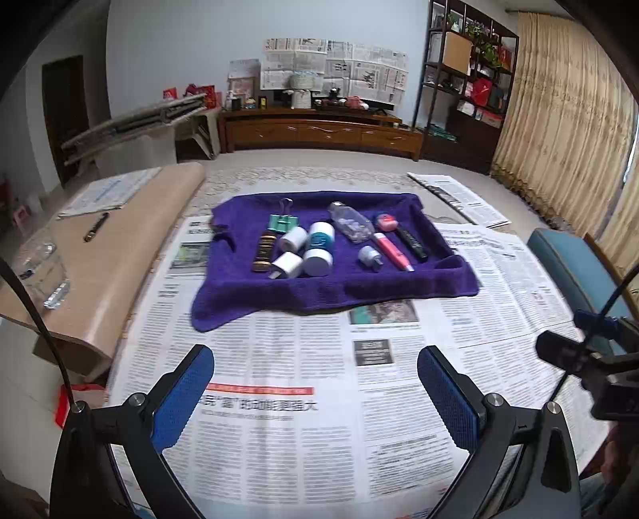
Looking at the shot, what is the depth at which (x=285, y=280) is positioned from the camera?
0.26 meters

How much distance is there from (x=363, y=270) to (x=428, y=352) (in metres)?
0.24

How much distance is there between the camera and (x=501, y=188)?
200.1 cm

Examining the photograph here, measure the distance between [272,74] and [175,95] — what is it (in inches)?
39.31

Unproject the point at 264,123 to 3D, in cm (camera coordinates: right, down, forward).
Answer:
(-43.1, -129.2, 173.4)

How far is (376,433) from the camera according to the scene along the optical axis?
190 mm

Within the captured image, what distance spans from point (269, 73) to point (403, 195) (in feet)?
6.48

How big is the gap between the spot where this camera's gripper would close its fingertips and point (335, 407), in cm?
11.8

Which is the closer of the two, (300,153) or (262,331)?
(262,331)

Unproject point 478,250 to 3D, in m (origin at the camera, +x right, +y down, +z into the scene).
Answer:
(0.311, -0.052, 0.395)

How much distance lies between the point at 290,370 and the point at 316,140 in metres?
2.10

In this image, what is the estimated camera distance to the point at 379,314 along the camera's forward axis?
28.7 centimetres

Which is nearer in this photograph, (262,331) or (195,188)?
(262,331)

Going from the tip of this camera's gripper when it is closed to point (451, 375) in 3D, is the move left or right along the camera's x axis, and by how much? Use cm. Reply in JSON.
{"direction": "right", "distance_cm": 5.2}

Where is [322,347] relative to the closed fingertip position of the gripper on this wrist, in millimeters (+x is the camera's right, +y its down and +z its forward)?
(8, 38, 123)

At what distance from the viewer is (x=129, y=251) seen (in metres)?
0.28

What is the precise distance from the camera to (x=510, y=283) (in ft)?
1.11

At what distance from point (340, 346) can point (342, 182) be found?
41.3cm

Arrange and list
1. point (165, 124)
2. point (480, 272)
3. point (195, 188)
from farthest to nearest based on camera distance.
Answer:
point (165, 124)
point (195, 188)
point (480, 272)

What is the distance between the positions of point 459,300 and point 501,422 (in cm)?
30.0

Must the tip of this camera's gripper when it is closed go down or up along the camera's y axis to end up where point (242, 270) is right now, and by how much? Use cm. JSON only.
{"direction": "up", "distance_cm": 4.5}

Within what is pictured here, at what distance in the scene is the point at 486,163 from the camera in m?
2.11

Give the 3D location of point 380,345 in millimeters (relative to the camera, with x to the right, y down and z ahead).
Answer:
(71, 74, 258)

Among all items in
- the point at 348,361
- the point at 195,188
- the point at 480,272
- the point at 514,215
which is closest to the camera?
the point at 348,361

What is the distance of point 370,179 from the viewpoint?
569 mm

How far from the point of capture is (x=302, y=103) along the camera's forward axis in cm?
167.0

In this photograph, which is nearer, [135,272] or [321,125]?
[135,272]
